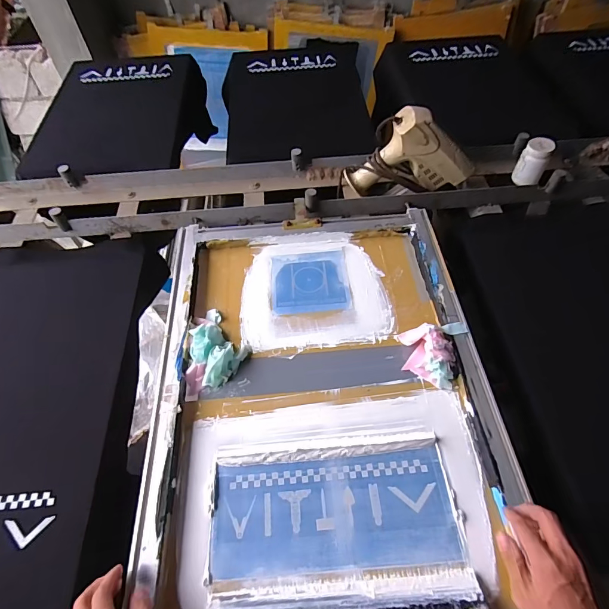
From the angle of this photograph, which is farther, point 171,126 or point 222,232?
point 171,126

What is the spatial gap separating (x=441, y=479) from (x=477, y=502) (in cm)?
5.4

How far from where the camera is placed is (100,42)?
6.292 feet

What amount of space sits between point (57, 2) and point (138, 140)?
978 mm

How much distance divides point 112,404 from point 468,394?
23.16 inches

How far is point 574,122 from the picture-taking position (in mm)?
1460

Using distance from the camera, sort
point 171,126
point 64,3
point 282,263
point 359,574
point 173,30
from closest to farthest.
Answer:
point 359,574 → point 282,263 → point 171,126 → point 64,3 → point 173,30

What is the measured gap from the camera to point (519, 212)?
36.64 inches

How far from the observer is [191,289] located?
753mm

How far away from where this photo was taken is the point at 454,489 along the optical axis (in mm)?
552

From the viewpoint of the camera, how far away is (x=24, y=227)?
876 millimetres

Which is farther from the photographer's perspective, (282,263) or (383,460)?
(282,263)

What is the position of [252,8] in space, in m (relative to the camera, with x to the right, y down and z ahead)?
(-0.280, -1.606, 2.077)

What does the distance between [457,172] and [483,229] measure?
5.91 inches

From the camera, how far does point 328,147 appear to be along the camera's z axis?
1.249 metres

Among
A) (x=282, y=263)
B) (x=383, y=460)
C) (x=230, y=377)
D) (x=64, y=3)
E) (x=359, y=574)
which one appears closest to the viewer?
(x=359, y=574)

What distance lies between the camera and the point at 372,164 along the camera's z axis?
882 mm

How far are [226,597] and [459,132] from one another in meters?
1.967

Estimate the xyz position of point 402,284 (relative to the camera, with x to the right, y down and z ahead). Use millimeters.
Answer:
(195, -40, 766)

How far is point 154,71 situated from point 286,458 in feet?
4.639

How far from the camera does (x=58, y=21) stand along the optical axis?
5.213ft

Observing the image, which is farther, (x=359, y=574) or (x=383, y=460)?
(x=383, y=460)

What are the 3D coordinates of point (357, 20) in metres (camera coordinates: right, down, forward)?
(0.266, -1.430, 1.926)
